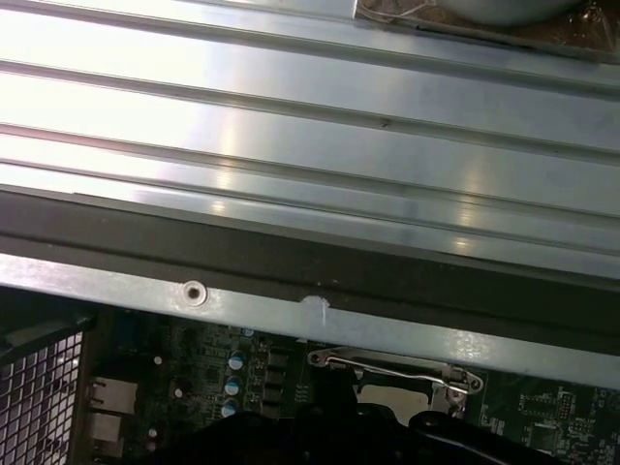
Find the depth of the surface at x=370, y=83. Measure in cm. 24.6
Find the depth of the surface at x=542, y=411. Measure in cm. 22.7
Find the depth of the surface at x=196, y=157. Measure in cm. 24.9
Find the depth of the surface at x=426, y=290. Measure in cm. 7.2
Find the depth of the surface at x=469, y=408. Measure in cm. 22.8
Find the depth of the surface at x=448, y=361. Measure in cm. 7.4
